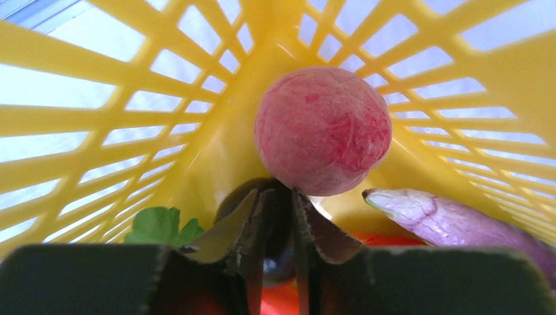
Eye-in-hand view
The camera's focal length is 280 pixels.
How far off is the eggplant @ column 278, row 265 from the hand's fingertips? Round it. Answer: 3 centimetres.
